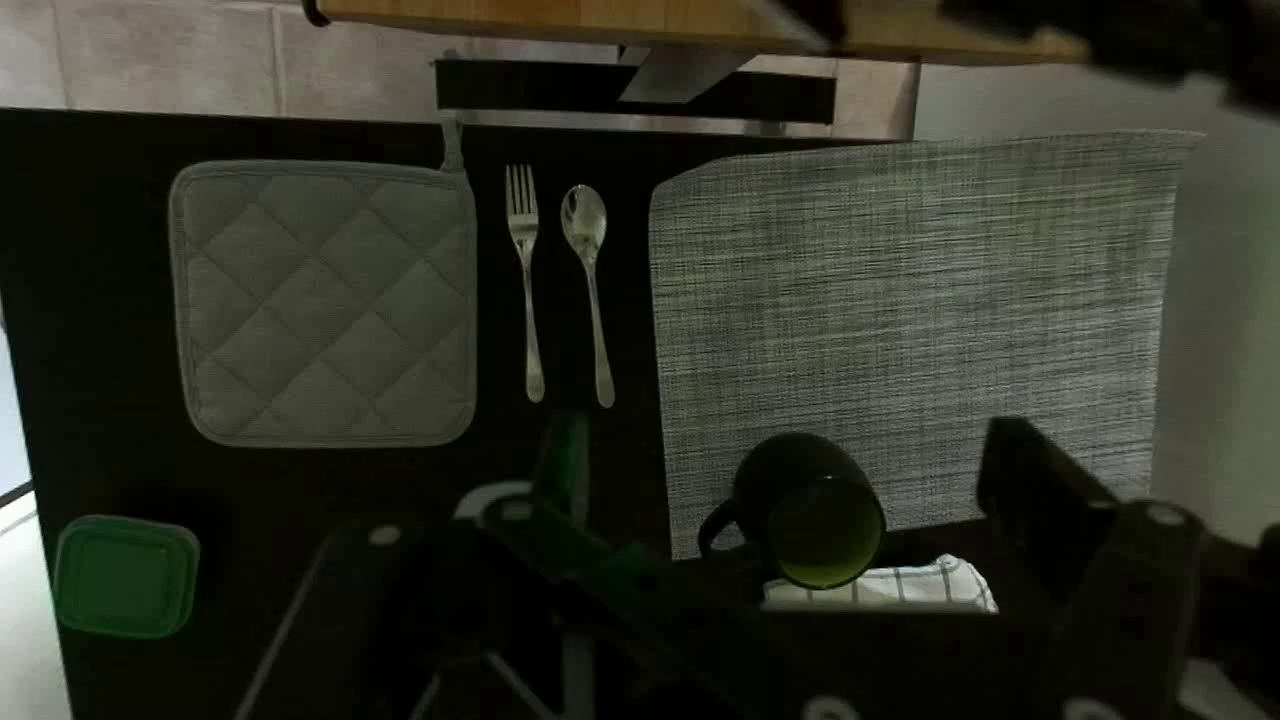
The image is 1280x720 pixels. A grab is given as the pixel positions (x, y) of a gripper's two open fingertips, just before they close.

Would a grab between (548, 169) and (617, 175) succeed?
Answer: No

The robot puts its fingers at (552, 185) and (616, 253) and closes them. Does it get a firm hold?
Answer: Yes

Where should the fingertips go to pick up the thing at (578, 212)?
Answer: [[549, 224], [617, 224]]

